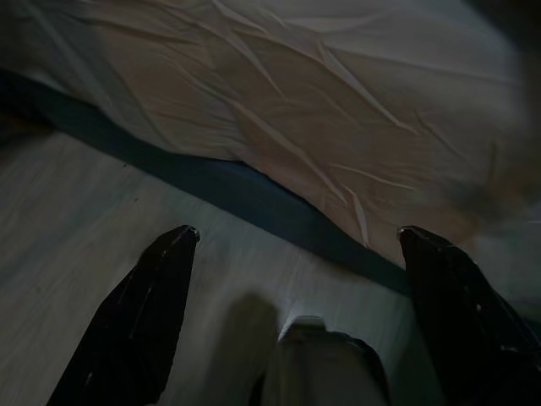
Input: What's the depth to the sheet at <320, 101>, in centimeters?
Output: It's about 24.2 cm away.
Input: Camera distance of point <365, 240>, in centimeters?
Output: Looks like 34.4 cm.
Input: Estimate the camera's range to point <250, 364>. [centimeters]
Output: About 53.2 cm.
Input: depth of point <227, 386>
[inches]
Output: It's about 20.4 in away.
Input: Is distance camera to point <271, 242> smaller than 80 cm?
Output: Yes.
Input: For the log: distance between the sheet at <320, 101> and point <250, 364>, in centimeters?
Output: Best guess: 43.8 cm.
